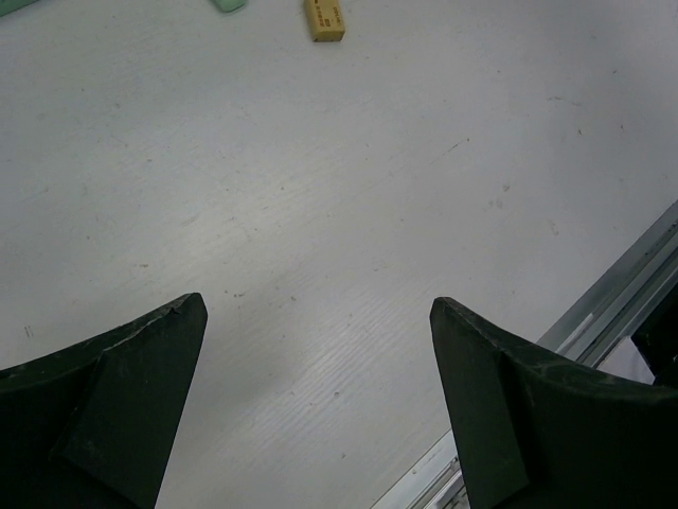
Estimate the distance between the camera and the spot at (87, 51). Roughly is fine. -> about 25 centimeters
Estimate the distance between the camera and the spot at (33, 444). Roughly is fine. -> about 7 centimeters
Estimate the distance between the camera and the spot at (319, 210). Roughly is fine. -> about 28 centimeters
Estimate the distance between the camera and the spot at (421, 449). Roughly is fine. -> about 27 centimeters
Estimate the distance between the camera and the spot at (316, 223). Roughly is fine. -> about 28 centimeters
